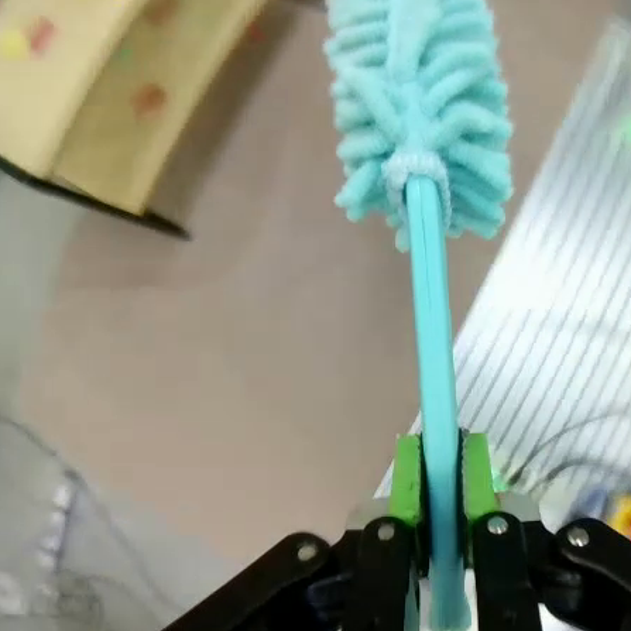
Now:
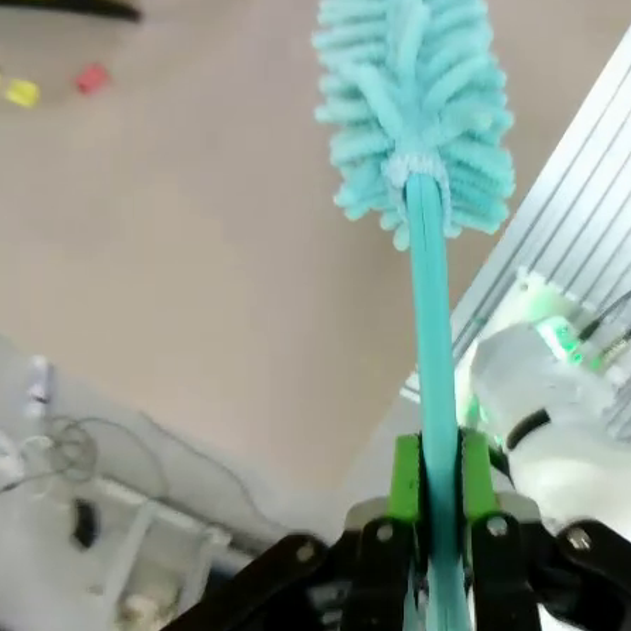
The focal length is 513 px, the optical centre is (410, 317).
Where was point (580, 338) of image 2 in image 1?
[510, 482]
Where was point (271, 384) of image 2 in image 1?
[264, 504]
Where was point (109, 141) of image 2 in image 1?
[163, 319]
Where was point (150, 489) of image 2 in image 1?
out of view
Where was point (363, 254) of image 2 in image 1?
[331, 408]
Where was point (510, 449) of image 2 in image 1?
hidden
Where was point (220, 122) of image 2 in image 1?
[239, 314]
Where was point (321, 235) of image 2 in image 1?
[302, 394]
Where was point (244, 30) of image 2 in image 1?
[256, 254]
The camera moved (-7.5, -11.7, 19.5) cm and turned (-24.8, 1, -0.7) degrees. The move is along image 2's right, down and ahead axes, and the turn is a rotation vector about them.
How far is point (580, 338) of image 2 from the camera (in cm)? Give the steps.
Match in image 1: (510, 482)
Lens distortion: too large to triangulate
Depth by eye ≈ 62.9 cm
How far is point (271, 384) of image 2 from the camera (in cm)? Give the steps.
Match in image 1: (264, 504)
Lens distortion: too large to triangulate
Depth by eye ≈ 52.7 cm
